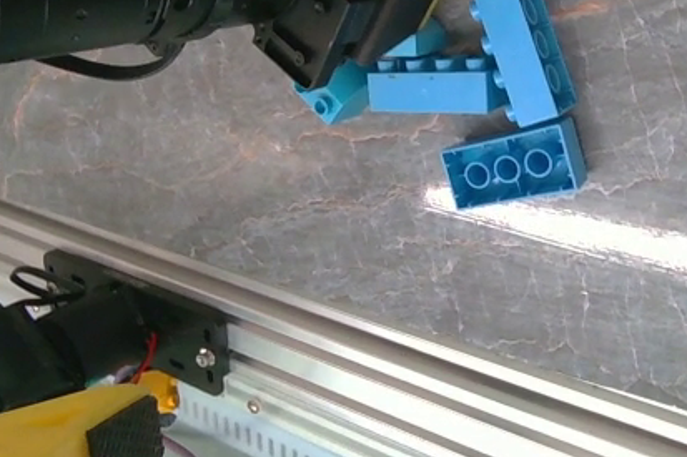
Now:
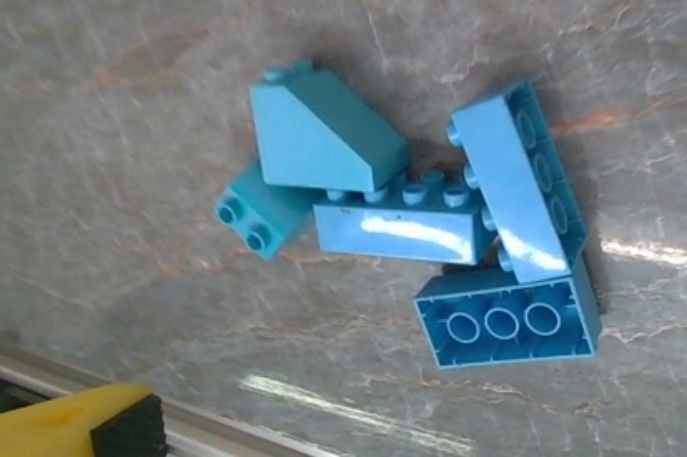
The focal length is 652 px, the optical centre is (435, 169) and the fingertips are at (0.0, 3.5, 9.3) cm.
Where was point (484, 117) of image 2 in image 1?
out of view
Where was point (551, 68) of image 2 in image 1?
out of view
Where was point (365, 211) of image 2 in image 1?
[405, 75]
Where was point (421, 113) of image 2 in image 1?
[455, 9]
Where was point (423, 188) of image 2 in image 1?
[451, 58]
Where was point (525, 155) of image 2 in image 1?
[528, 27]
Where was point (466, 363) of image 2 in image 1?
[479, 205]
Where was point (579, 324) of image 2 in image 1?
[566, 166]
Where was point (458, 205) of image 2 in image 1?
[476, 67]
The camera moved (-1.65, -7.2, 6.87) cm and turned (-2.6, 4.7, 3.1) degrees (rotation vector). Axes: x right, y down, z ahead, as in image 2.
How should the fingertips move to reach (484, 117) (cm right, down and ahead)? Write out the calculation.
Match in image 1: out of view, so can't triangulate
Depth by eye ≈ 20.6 cm
Right of the camera = (x − centre x) × depth ÷ focal length = (484 − 435) × 20.6 ÷ 652 = 1.5 cm
Down from the camera = (y − centre y) × depth ÷ focal length = (117 − 169) × 20.6 ÷ 652 = -1.6 cm
Offset = (right, down, depth) − fingertips = (1.5, -1.6, 20.6) − (0.0, 3.5, 9.3) = (1.5, -5.1, 11.3) cm
Between the fingers? no
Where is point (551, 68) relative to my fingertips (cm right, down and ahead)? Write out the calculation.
Match in image 1: out of view, so can't triangulate
Depth by eye ≈ 22.5 cm
Right of the camera = (x − centre x) × depth ÷ focal length = (551 − 435) × 22.5 ÷ 652 = 4.0 cm
Down from the camera = (y − centre y) × depth ÷ focal length = (68 − 169) × 22.5 ÷ 652 = -3.5 cm
Offset = (right, down, depth) − fingertips = (4.0, -3.5, 22.5) − (0.0, 3.5, 9.3) = (4.0, -7.0, 13.2) cm
Between the fingers? no
